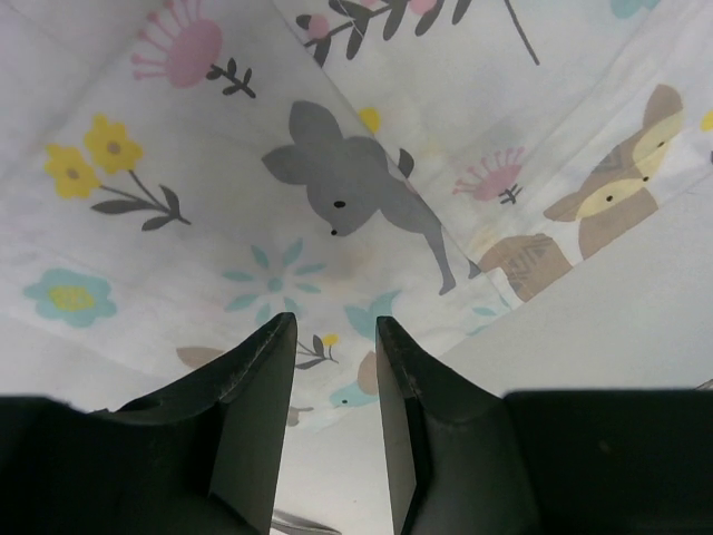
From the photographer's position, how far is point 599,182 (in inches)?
6.46

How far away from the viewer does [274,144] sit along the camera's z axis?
0.408ft

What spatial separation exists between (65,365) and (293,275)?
92mm

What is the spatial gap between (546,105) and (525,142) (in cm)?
1.3

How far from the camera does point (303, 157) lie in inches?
5.08

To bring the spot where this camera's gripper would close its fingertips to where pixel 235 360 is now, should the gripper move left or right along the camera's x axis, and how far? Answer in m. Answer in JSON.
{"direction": "left", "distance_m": 0.021}

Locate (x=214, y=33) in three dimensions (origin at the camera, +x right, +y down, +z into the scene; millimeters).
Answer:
(-33, -57, 103)

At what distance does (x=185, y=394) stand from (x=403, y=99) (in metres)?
0.096

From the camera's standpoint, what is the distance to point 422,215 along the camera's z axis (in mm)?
155

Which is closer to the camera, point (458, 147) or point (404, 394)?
point (404, 394)

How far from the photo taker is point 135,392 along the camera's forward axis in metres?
0.179

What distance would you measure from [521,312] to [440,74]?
0.126 meters

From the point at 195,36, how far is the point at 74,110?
3.6 centimetres

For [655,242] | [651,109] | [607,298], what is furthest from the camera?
[607,298]

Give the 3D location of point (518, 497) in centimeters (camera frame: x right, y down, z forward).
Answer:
(1.5, 2.0, 3.9)

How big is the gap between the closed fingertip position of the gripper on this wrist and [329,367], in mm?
56

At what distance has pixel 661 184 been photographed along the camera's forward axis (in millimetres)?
173

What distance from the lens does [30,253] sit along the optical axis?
0.128 m

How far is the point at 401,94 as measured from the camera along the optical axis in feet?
0.406

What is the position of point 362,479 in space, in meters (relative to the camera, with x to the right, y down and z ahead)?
(0.007, 0.137, 0.288)

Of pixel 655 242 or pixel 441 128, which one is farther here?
pixel 655 242

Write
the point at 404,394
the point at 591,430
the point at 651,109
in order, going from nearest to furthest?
the point at 591,430, the point at 404,394, the point at 651,109

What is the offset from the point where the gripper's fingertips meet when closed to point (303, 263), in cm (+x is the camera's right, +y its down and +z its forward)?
(-1.2, -2.1, 0.6)

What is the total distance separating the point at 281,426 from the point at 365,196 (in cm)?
7.6

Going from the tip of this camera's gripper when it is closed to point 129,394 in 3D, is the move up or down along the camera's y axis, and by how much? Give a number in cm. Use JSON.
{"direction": "down", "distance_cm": 3.3}

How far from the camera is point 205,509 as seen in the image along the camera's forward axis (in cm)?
6.7

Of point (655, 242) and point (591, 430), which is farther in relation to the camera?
point (655, 242)
